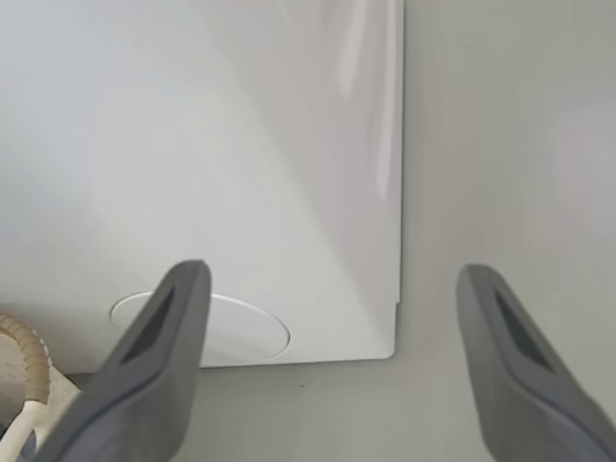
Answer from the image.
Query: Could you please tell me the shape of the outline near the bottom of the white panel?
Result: An oval, partly hidden.
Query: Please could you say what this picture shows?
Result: It shows a smooth white panel against a grey surface, seen between two grey gripper fingers, with part of a pale basket-like object in the lower left corner.
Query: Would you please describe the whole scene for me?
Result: A large, glossy white panel with an oval outline near its bottom edge stands out against a plain grey surface. At the lower left is part of a pale container or basket with a tan, wrapped-looking rim or handle. Two grey gripper fingers reach in from the bottom of the view.
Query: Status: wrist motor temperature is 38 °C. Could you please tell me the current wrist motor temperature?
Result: The wrist motor temperature is 38 °C.
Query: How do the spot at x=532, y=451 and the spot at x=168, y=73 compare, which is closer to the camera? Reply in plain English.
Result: The spot at x=532, y=451 is nearer the lens.
